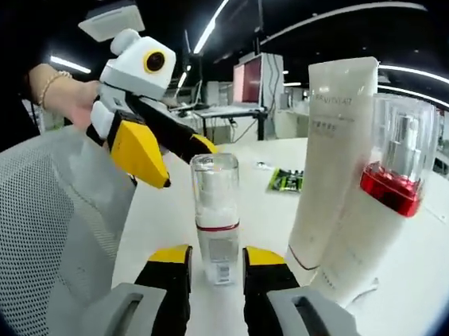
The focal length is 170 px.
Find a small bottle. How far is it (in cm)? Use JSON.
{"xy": [215, 241], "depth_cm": 9.9}
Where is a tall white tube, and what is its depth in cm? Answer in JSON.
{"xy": [342, 84], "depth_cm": 6.8}
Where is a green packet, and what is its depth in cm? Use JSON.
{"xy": [284, 179], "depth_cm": 33.0}
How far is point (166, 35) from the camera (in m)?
2.728
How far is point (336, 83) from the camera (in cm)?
7.3
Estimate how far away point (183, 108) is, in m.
1.500
